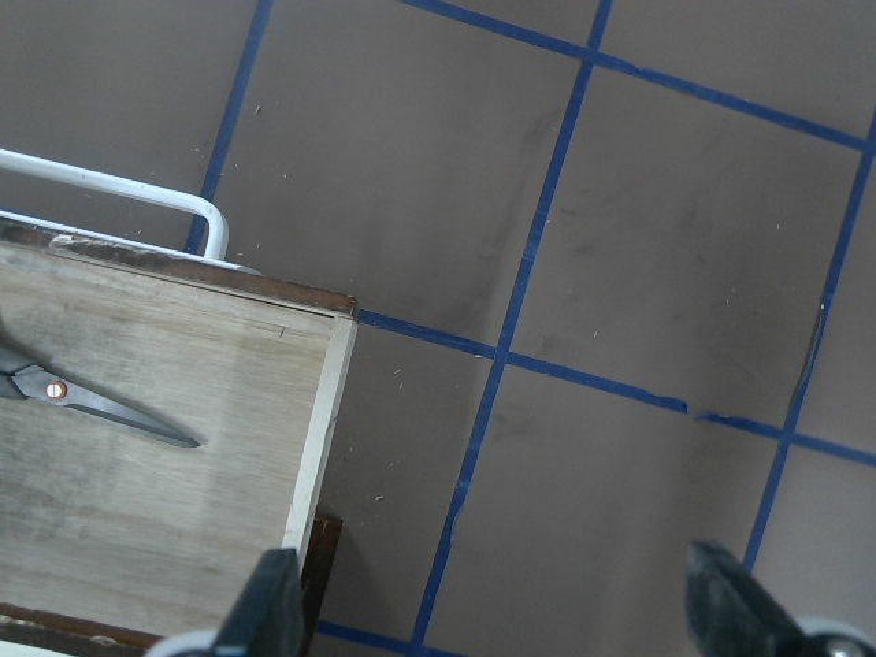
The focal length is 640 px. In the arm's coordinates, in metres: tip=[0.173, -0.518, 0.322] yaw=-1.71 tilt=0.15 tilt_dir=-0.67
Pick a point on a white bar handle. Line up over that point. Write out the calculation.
White bar handle: pixel (29, 164)
Going straight down, the gripper lands at: (428, 418)
Gap right in the picture ≈ -0.205 m
Gap up in the picture ≈ 0.149 m
Picture right, in the arm's axes = (cos(yaw), sin(yaw)) = (cos(-1.71), sin(-1.71)) = (-0.139, -0.990)
Picture up, in the arm's axes = (-sin(yaw), cos(yaw)) = (0.990, -0.139)
Move = gap right × picture right + gap up × picture up = -0.205 × (-0.139, -0.990) + 0.149 × (0.990, -0.139) = (0.176, 0.182) m
Goal = tip + move = (0.173, -0.518) + (0.176, 0.182) = (0.349, -0.336) m
Distance to move = √(0.176² + 0.182²) = 0.253 m
Lined up to begin with (within 0.02 m)? 0.253 ≥ 0.02, so no
